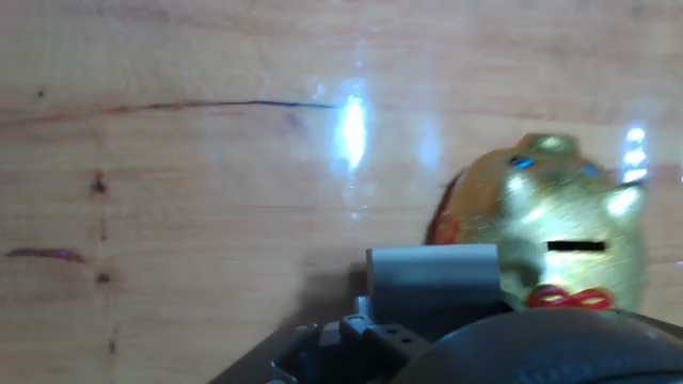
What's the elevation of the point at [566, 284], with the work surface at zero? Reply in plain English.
Measured up from the work surface, the point at [566, 284] is at 12 centimeters.

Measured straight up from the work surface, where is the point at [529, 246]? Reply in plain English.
Relative to the work surface, the height of the point at [529, 246] is 12 centimeters.

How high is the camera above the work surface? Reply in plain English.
The lens's height over the work surface is 39 centimeters.

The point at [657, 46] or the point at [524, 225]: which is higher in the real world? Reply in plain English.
Of the point at [657, 46] and the point at [524, 225], the point at [524, 225] is higher.

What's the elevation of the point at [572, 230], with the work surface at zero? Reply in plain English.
Measured up from the work surface, the point at [572, 230] is at 12 centimeters.

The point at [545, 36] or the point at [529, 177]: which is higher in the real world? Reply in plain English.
Of the point at [545, 36] and the point at [529, 177], the point at [529, 177] is higher.

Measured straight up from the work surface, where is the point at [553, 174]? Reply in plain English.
The point at [553, 174] is 10 centimeters above the work surface.

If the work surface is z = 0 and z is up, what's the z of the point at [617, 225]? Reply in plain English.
The point at [617, 225] is 11 centimeters above the work surface.

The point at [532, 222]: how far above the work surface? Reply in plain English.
The point at [532, 222] is 11 centimeters above the work surface.

